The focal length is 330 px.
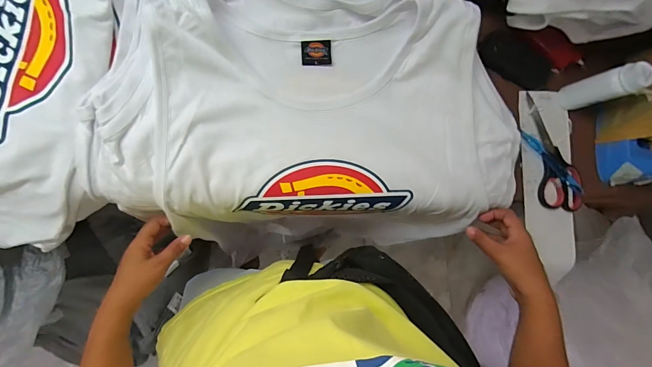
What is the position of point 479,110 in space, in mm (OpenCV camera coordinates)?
(207, -100, 461)

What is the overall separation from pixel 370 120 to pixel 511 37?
0.801 feet

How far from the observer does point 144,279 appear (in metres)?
0.391

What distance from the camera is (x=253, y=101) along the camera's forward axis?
420 mm

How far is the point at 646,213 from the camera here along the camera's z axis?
1526 millimetres

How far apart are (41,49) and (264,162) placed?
0.289 m

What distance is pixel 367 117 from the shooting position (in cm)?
46.1

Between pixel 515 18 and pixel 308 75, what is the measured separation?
0.958 feet

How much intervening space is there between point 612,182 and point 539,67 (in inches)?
8.20

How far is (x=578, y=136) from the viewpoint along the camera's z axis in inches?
20.75

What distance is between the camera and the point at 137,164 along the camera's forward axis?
0.378m

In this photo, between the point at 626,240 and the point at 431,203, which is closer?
the point at 431,203

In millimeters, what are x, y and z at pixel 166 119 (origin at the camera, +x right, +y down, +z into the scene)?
(-194, -77, 384)

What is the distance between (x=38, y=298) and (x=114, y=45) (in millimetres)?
422

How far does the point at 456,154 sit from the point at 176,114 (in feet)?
1.220

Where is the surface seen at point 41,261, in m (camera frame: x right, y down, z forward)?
(-0.481, 0.131, 0.524)

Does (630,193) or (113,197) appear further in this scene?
(630,193)

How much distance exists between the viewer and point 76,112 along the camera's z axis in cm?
35.9

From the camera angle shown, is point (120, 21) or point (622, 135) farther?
point (622, 135)

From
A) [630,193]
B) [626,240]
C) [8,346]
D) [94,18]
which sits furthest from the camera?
[626,240]

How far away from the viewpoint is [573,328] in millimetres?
949

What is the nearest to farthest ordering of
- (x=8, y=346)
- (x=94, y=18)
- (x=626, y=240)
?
(x=94, y=18) < (x=8, y=346) < (x=626, y=240)

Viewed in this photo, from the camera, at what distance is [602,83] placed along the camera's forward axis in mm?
461
